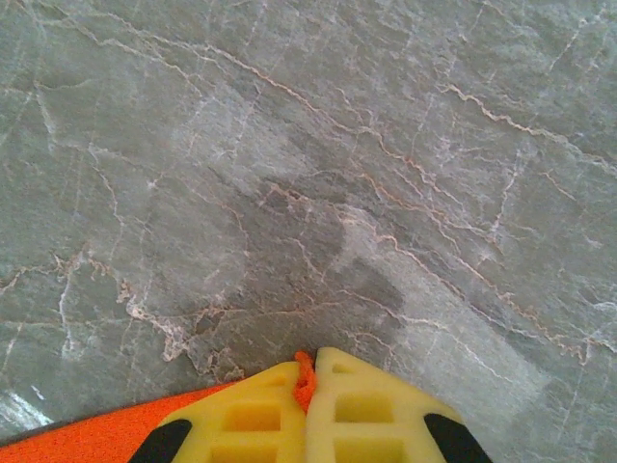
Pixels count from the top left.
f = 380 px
Does the surface at (469, 218) sit beyond the 19 centimetres mark from the camera?
Answer: no
distance from camera to the surface at (292, 361) in cm? No need to be exact.
Answer: 9 centimetres
How much distance separates the camera from the surface at (243, 306) in cm? No need to be exact.
Answer: 10 centimetres
Give me the depth of the surface at (339, 51). (in cm) No need to be exact.
Answer: 9 centimetres
Camera-to-surface at (45, 35) range in cm? No need to be exact.
Answer: 9 centimetres
Let me know the depth of the surface at (159, 296). (in cm) No need to be exact.
Answer: 9 centimetres
